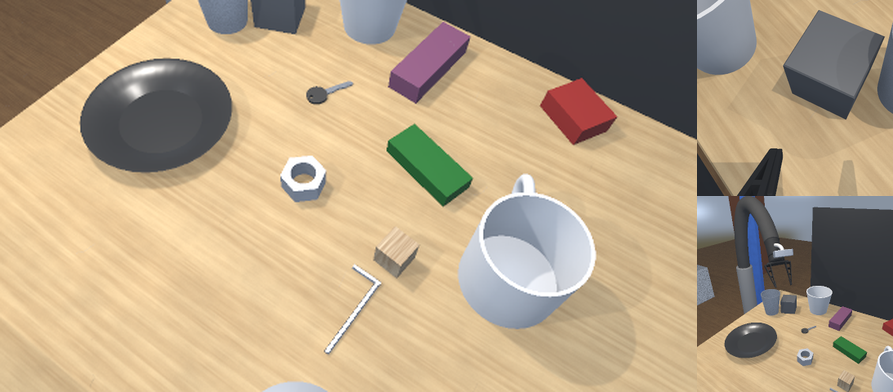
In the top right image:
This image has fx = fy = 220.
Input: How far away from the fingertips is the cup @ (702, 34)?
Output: 0.107 m.
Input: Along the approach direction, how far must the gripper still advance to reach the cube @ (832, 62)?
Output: 0.053 m.
